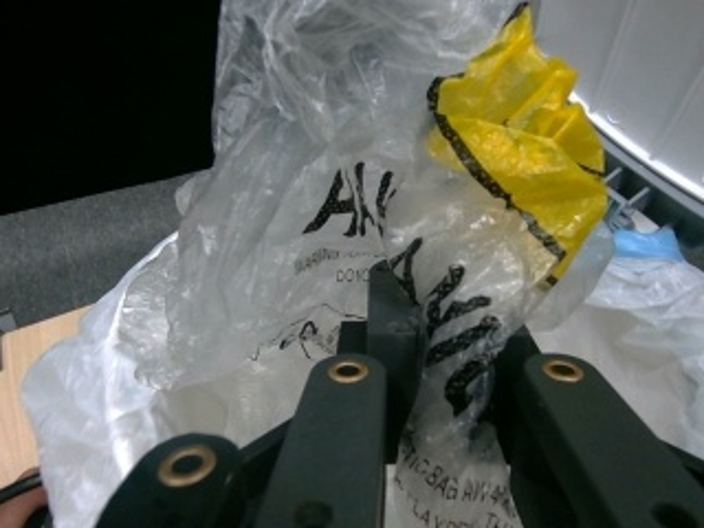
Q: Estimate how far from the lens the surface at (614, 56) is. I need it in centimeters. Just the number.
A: 17.5
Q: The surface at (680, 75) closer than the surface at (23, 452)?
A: yes
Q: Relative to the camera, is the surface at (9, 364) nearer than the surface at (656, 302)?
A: no
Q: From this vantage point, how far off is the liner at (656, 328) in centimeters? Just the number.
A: 17.8
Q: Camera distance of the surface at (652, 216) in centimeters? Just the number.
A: 19.2
